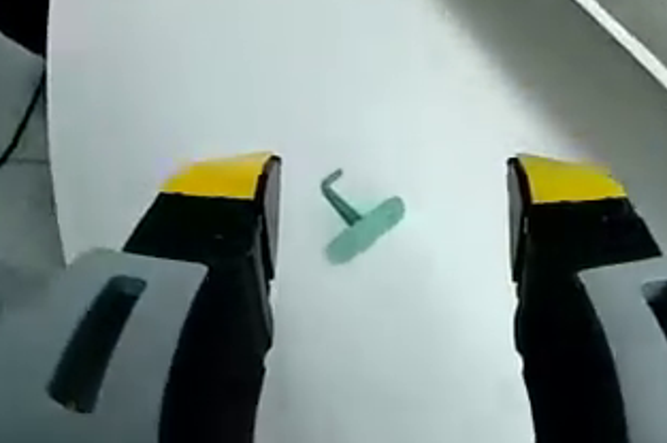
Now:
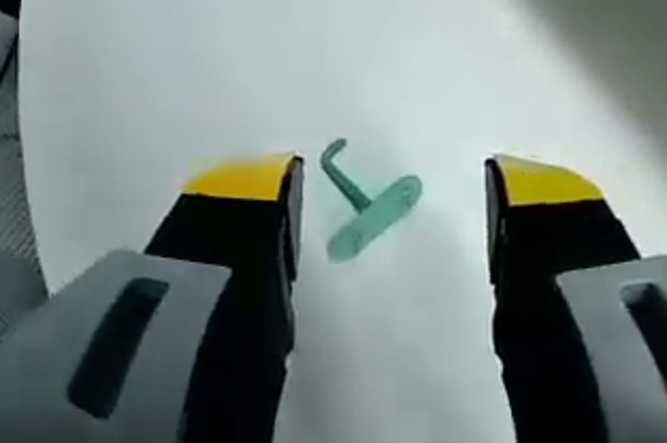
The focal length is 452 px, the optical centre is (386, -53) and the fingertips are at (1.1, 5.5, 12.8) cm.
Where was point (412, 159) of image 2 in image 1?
[397, 185]
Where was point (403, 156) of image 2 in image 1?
[390, 182]
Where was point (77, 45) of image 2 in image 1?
[104, 85]
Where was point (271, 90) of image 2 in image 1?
[278, 127]
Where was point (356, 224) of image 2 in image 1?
[348, 235]
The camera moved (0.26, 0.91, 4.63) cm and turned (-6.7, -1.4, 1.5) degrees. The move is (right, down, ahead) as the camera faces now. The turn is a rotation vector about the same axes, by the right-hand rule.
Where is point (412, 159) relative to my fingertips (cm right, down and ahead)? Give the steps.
Same point in image 1: (397, 185)
Lens distortion: too large to triangulate
Depth ≈ 17.4 cm
Right of the camera ≈ 1.1 cm
Down from the camera ≈ 8.9 cm
From the fingertips = (right, down, depth) − fingertips = (1.1, 8.9, 17.4) − (1.1, 5.5, 12.8) = (0.0, 3.4, 4.6) cm
Between the fingers? no
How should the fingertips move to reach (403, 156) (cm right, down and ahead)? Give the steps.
Same point in image 1: (390, 182)
Lens distortion: too large to triangulate
Depth ≈ 17.5 cm
Right of the camera ≈ 0.7 cm
Down from the camera ≈ 8.8 cm
From the fingertips = (right, down, depth) − fingertips = (0.7, 8.8, 17.5) − (1.1, 5.5, 12.8) = (-0.4, 3.3, 4.7) cm
Between the fingers? no
